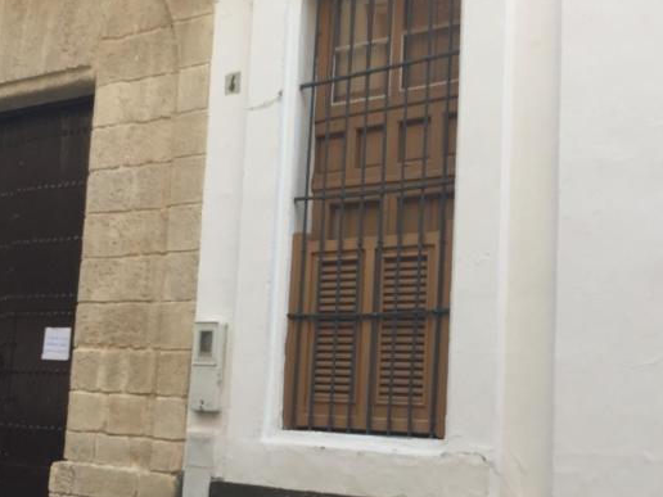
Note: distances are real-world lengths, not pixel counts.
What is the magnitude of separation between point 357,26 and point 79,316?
218 centimetres

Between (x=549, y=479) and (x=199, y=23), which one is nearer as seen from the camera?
(x=549, y=479)

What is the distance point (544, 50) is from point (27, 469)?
3.96 meters

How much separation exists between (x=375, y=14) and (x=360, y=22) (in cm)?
9

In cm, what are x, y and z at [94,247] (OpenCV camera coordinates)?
(-122, -1, 676)

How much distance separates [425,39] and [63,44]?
8.24 feet

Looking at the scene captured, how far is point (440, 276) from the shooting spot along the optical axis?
205 inches

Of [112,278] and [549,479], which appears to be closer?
[549,479]

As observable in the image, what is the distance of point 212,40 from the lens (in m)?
6.30

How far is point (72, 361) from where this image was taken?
22.3 ft

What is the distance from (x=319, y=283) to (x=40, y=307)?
2324 millimetres

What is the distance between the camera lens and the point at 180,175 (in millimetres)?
6347

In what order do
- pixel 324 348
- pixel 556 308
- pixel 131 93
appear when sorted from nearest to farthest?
1. pixel 556 308
2. pixel 324 348
3. pixel 131 93

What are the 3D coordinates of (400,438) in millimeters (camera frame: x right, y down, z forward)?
(279, 770, 5265)

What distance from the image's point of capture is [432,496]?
16.4ft

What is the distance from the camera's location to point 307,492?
5.46m

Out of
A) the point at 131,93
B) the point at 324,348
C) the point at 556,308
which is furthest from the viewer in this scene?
the point at 131,93

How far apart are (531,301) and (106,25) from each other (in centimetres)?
317

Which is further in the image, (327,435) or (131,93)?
(131,93)

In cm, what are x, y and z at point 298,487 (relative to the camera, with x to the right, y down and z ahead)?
(-14, 101, 550)

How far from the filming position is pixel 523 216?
16.2 ft

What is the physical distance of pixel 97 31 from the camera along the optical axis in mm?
6985

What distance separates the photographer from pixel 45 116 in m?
7.62
